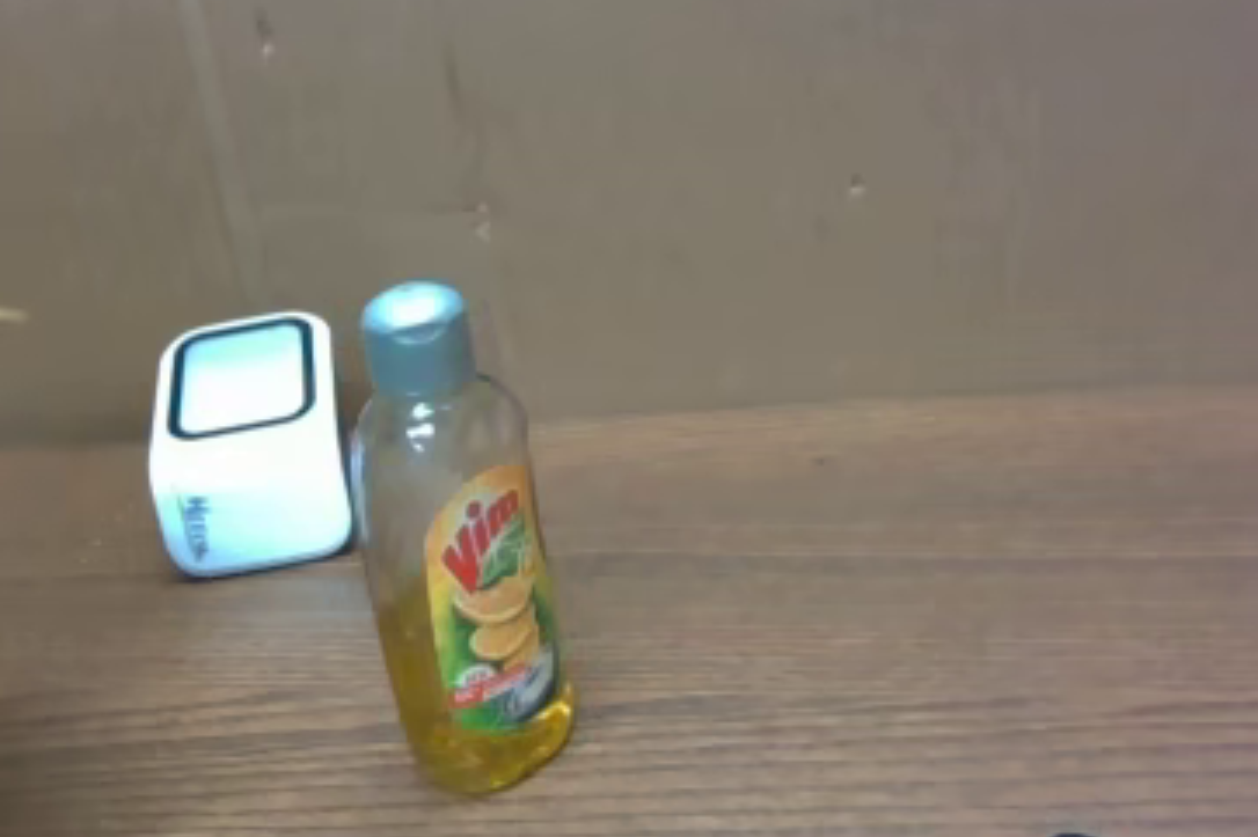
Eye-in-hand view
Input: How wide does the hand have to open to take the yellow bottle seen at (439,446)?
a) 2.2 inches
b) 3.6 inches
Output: a
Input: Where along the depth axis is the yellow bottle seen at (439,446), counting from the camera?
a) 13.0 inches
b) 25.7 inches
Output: a
